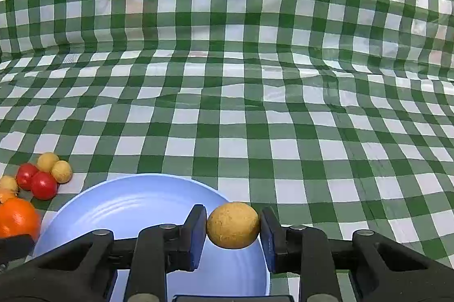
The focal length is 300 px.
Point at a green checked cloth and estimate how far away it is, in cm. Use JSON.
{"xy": [317, 134], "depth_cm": 39.0}
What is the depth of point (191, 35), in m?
0.540
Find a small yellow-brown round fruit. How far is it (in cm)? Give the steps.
Pixel: (232, 224)
Edge pixels: (233, 202), (233, 249)
Span in pixels = 249 − 202 = 47 px
True span ≈ 2.2 cm
Distance = focal length × true span ÷ span in pixels = 300 × 2.2 ÷ 47 = 14.0 cm
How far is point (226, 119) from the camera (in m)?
0.405
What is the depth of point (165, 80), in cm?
47.3
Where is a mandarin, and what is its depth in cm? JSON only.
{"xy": [16, 218], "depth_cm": 16.0}
